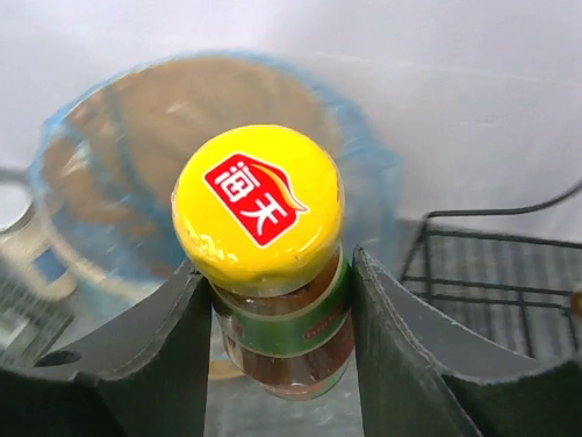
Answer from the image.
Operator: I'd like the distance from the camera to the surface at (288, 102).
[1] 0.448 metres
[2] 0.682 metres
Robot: 1
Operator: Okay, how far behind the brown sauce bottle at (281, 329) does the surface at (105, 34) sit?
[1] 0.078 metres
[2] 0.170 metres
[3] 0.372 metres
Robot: 3
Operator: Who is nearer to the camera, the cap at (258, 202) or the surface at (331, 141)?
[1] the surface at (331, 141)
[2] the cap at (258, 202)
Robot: 2
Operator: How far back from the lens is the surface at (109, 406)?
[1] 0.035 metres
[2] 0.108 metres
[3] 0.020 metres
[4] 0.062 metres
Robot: 4
